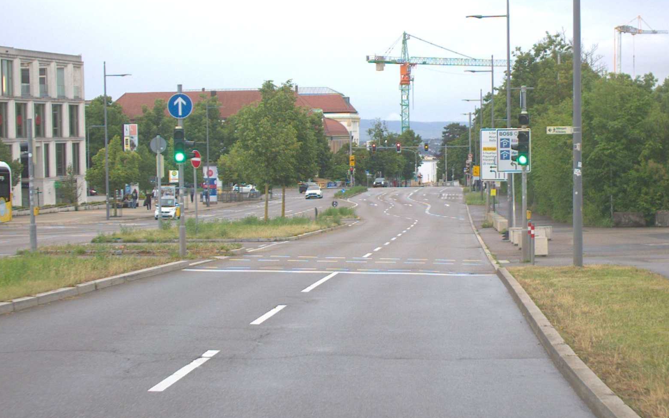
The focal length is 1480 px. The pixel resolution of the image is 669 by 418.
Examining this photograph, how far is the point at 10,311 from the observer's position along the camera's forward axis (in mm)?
18247

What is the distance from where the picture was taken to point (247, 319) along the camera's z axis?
17.4 m

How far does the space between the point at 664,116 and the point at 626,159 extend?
2.60 metres

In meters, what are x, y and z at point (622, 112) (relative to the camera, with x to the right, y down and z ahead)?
(13.66, -4.54, 69.96)

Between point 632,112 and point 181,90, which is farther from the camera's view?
point 632,112

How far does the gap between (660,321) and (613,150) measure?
53.4 m

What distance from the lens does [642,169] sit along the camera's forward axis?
2683 inches

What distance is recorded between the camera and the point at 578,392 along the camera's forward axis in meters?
11.3

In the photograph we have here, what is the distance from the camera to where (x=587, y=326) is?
1578cm

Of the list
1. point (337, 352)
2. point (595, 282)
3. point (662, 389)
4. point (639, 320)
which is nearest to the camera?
point (662, 389)

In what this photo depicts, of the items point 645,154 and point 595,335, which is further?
point 645,154

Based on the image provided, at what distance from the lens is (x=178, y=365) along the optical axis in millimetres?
12916

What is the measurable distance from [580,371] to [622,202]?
2283 inches

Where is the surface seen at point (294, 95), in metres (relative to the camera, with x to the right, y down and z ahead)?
(-1.83, -5.20, 67.91)

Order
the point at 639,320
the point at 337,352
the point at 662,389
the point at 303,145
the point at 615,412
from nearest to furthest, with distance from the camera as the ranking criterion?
the point at 615,412, the point at 662,389, the point at 337,352, the point at 639,320, the point at 303,145

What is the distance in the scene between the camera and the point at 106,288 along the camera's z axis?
22592 mm

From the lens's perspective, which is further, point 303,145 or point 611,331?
point 303,145

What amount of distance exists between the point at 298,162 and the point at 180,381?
56.8 m

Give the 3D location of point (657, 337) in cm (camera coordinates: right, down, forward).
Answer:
(315, 124, 1438)

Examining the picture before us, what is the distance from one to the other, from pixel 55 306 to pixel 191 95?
660 inches

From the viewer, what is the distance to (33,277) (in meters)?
21.9

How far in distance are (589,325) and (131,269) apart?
39.0 ft

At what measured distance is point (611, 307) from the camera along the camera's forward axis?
60.4 feet
